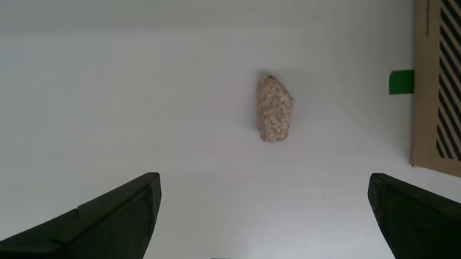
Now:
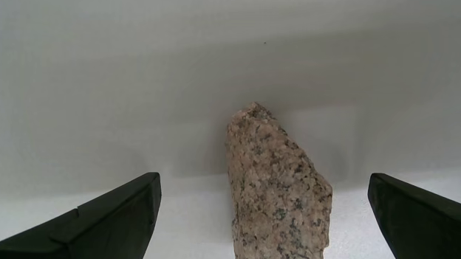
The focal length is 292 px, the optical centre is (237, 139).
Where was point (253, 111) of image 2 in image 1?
[270, 76]
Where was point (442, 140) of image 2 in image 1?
[339, 95]
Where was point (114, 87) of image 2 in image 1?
[218, 66]
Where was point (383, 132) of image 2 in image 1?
[317, 91]
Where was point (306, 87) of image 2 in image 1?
[289, 71]
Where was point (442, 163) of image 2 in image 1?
[339, 104]
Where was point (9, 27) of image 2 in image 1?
[182, 41]
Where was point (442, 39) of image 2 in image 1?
[340, 58]
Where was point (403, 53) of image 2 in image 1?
[325, 61]
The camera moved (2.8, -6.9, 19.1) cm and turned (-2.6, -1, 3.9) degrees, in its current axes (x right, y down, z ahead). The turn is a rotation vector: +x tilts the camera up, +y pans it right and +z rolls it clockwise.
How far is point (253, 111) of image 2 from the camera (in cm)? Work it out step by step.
Same point in image 1: (270, 76)
Lens distortion: small
Without the rotation = (270, 76) rotated by (2.6, 1, -3.9) degrees = (271, 60)
Shift in y = 60 - 111 = -51 px
Pixels from centre = 60 - 139 = -79 px
Depth = (focal length * move down - pixels from centre * move ahead) / shift = (292 * (-6.9) - (-79) * 19.1) / (-51) = (-2014.8 - (-1508.9)) / (-51) = -505.9 / (-51) = 9.9 cm
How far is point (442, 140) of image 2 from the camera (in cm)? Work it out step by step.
Same point in image 1: (339, 95)
Lens distortion: small
Without the rotation = (339, 95) rotated by (2.6, 1, -3.9) degrees = (342, 74)
Shift in x = 342 - 442 = -100 px
Pixels from centre = 342 - 237 = 105 px
Depth = (focal length * move right - pixels from centre * move ahead) / shift = (292 * 2.8 - 105 * 19.1) / (-100) = (817.6 - 2005.5) / (-100) = -1187.9 / (-100) = 11.9 cm
